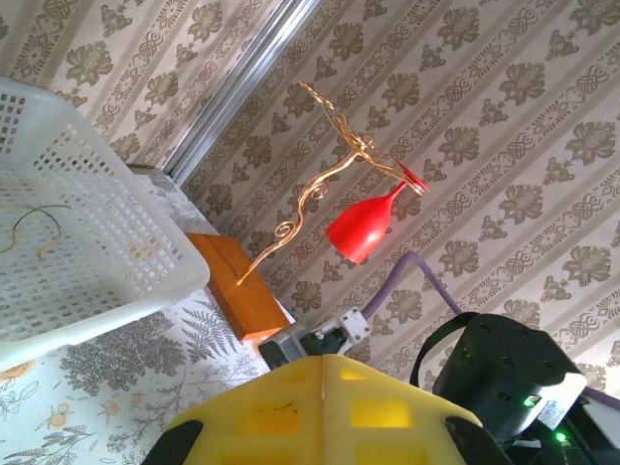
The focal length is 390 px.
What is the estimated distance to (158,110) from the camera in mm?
701

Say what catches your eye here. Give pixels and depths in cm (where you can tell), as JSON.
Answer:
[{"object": "white basket", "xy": [114, 242], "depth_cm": 50.5}, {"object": "thin curved strand", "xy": [34, 210]}]

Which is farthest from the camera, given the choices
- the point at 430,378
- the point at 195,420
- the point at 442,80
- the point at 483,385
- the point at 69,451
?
the point at 430,378

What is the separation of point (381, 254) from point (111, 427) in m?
0.504

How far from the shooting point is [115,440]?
1.185ft

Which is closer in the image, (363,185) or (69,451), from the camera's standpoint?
(69,451)

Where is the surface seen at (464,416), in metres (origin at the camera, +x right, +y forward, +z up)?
(0.026, 0.064, -0.031)

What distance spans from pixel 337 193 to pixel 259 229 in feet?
0.606

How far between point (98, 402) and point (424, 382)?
54.9cm

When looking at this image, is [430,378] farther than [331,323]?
Yes

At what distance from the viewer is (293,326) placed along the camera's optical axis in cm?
24.2

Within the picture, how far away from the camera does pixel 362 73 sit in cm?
70.5

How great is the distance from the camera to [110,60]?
0.556 m

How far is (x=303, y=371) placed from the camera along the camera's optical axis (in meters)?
0.083

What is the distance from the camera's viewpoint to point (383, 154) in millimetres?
707

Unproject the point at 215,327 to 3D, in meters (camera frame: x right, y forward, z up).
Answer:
(-0.139, 0.567, -0.139)

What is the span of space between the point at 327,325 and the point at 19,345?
0.688 ft

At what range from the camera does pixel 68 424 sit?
345mm
